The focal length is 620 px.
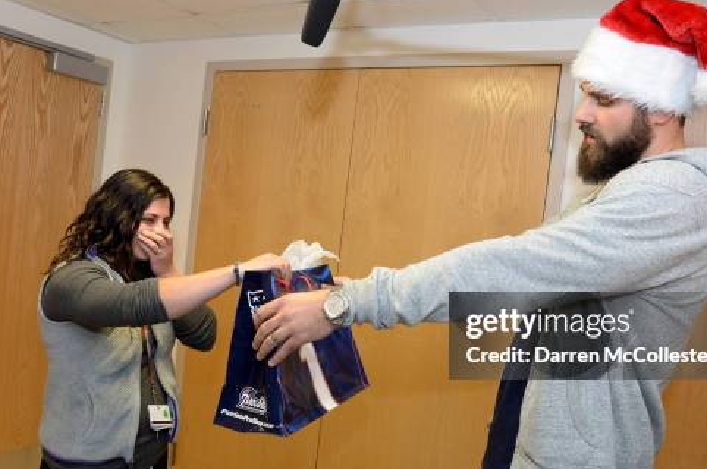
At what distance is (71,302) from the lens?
1.40m

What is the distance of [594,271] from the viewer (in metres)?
0.94

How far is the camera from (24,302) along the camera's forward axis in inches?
111

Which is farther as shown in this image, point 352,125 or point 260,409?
point 352,125

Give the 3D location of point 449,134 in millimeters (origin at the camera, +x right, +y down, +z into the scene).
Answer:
(353, -369, 2261)

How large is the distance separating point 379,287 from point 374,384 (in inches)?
58.0

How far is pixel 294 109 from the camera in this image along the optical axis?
262 cm

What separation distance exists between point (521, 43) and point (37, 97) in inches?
82.1

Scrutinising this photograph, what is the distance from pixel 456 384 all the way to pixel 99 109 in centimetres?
215

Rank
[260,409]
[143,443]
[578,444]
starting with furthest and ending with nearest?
[143,443], [260,409], [578,444]

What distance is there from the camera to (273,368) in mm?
1217

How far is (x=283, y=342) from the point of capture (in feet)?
3.63

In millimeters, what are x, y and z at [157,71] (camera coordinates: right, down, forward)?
(-963, -805, 3064)

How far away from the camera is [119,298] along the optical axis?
1.32 metres

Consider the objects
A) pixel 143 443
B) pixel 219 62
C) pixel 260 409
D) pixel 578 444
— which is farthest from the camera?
pixel 219 62

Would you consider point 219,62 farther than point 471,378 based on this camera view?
Yes

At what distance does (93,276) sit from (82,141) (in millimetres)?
1791

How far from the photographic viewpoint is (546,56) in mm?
2093

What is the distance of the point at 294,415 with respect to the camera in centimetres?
125

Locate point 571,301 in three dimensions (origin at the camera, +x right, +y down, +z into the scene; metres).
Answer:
(0.37, 0.11, 1.04)

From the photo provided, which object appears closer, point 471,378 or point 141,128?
point 471,378

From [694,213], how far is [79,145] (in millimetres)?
2757

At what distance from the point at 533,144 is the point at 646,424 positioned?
1213mm
